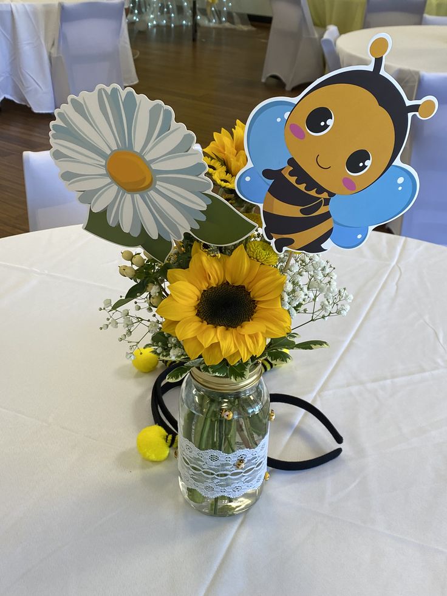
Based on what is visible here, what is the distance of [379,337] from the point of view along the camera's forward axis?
1.16 metres

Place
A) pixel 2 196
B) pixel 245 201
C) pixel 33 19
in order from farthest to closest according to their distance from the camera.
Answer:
pixel 33 19, pixel 2 196, pixel 245 201

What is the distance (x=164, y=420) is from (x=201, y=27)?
7.97 meters

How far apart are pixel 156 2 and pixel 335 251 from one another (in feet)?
24.5

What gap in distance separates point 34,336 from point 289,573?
671mm

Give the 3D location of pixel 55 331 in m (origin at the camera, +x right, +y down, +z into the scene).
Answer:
(-0.34, 0.07, 1.15)

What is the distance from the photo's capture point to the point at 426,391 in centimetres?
103

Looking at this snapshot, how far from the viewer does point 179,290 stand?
24.5 inches

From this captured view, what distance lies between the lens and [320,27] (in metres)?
5.38

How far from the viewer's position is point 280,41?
5242 millimetres

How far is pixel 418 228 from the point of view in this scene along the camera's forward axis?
7.68 ft

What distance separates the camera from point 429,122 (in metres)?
2.22

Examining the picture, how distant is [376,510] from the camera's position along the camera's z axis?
82cm

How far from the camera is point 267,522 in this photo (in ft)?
2.61

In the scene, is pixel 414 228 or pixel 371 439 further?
pixel 414 228

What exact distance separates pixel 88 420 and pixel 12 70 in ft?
14.0

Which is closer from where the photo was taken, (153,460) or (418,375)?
(153,460)

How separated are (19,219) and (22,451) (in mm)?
2468

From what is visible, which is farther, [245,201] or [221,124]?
[221,124]

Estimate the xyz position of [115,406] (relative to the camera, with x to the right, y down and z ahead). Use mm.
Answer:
(-185, 186, 981)

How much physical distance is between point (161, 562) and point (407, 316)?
74 centimetres

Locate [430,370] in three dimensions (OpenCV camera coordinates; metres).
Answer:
(0.39, 0.14, 1.08)

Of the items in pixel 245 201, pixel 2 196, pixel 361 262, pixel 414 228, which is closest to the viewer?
pixel 245 201
